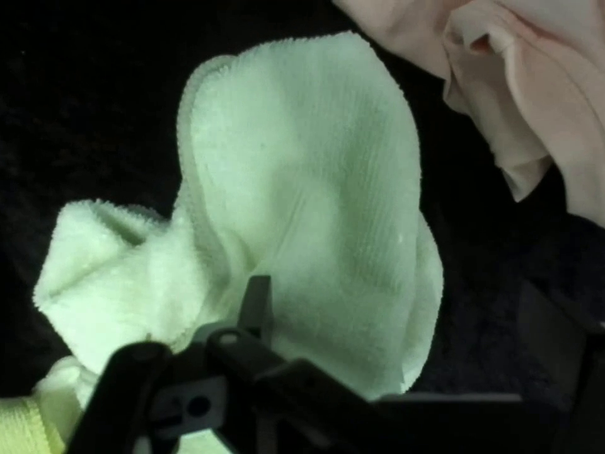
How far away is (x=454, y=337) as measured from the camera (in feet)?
0.706

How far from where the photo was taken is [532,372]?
21.6 centimetres

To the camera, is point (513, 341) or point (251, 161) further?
point (513, 341)

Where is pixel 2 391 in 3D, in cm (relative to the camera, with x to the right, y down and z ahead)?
(-14.9, 8.2, 23.2)

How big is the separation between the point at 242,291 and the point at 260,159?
47 mm

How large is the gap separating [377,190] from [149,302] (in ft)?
0.303

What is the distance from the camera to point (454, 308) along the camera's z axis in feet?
0.698

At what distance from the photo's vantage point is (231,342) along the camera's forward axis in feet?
0.375

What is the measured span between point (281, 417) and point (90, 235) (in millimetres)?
124

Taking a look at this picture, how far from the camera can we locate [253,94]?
6.21 inches

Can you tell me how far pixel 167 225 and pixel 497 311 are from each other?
0.494ft

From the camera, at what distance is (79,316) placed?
0.174m

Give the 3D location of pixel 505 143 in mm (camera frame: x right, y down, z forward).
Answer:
(78, -32, 176)

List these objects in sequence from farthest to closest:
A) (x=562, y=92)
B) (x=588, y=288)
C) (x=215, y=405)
(x=588, y=288), (x=562, y=92), (x=215, y=405)

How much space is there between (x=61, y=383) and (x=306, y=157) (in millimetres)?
158

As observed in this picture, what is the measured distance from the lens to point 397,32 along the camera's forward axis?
0.178 meters

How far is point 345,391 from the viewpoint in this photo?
8.8 cm

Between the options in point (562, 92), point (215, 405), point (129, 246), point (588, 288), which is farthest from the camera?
point (588, 288)

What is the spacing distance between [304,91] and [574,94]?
87 mm

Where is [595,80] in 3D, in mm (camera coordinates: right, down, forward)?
(92, -46, 144)

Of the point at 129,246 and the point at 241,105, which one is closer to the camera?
the point at 241,105

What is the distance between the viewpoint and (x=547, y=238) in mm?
204
